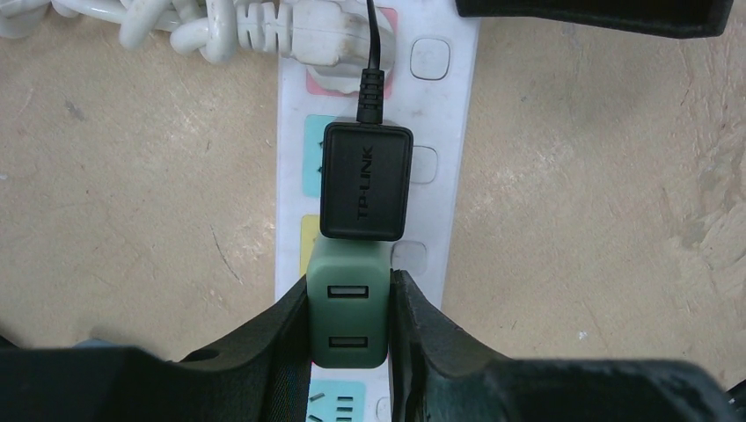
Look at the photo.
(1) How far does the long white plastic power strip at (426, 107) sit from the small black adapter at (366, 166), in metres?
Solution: 0.059 metres
